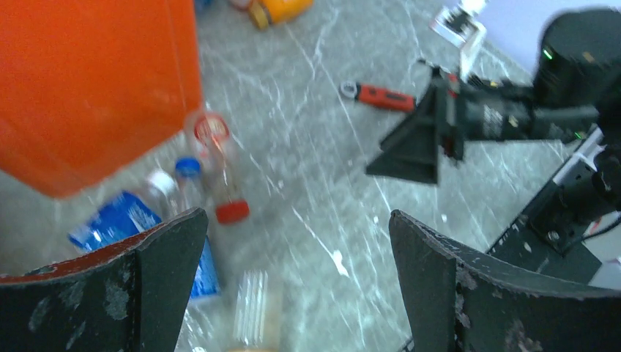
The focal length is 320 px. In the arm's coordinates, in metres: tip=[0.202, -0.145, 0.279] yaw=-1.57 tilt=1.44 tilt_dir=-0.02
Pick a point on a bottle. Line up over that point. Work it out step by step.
Bottle: at (136, 209)
Where the gripper would land: (271, 302)
Error right in the image ≈ -0.154 m
Error up in the image ≈ 0.084 m
Image right, in the arm's axes = (cos(yaw), sin(yaw)) = (cos(-1.57), sin(-1.57)) = (0.001, -1.000)
Image up, in the arm's axes = (-sin(yaw), cos(yaw)) = (1.000, 0.001)
Move = error right · image right + error up · image up = -0.154 · (0.001, -1.000) + 0.084 · (1.000, 0.001) = (0.084, 0.154) m
New position = tip + move = (0.202, -0.145) + (0.084, 0.154) = (0.286, 0.009) m
Distance to move = √(0.084² + 0.154²) = 0.175 m
Already lined up (within 0.02 m)? 0.175 ≥ 0.02, so no
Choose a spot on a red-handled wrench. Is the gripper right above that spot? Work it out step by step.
Red-handled wrench: at (387, 99)
Where the gripper would land: (271, 302)
Error right in the image ≈ 0.172 m
Error up in the image ≈ 0.331 m
Image right, in the arm's axes = (cos(yaw), sin(yaw)) = (cos(-1.57), sin(-1.57)) = (0.001, -1.000)
Image up, in the arm's axes = (-sin(yaw), cos(yaw)) = (1.000, 0.001)
Move = error right · image right + error up · image up = 0.172 · (0.001, -1.000) + 0.331 · (1.000, 0.001) = (0.331, -0.172) m
New position = tip + move = (0.202, -0.145) + (0.331, -0.172) = (0.533, -0.317) m
Distance to move = √(0.331² + (-0.172)²) = 0.373 m
Lined up (within 0.02 m)? 0.373 ≥ 0.02, so no
